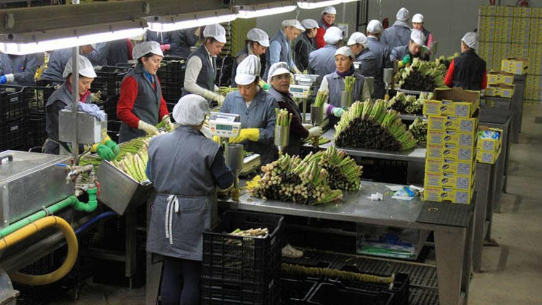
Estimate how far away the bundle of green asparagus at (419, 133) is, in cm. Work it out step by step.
Edges: (420, 117), (418, 145)
True size ≈ 26.2 cm
Size in pixels = √((420 - 418)² + (145 - 117)²) = 28 px
Focal length ≈ 780 px
Depth = focal length · true size / size in pixels = 780 · 26.2 / 28 = 729.9 cm
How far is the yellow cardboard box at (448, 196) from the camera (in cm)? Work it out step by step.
Edges: (423, 193), (472, 197)
True size ≈ 32.8 cm
Size in pixels = √((472 - 423)² + (197 - 193)²) = 49 px
Depth = focal length · true size / size in pixels = 780 · 32.8 / 49 = 522.1 cm
